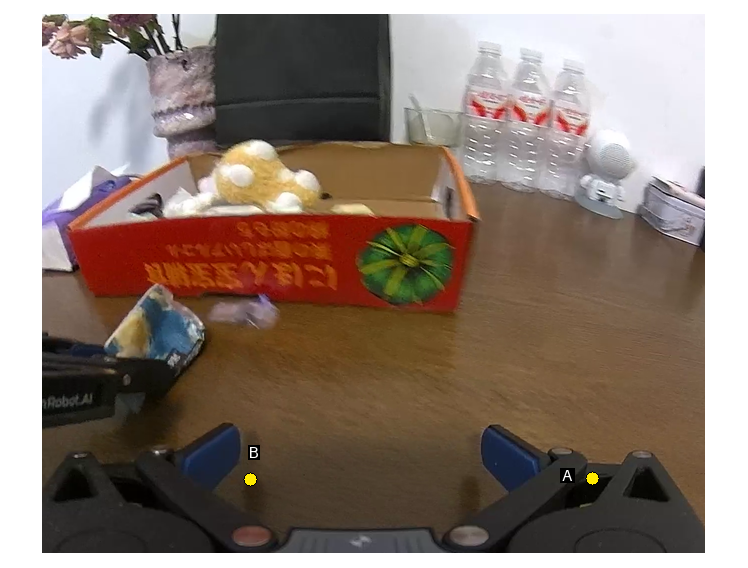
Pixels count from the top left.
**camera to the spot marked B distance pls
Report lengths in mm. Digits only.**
145

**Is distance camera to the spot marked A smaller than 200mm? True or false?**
True

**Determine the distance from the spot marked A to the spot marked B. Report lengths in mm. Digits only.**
140

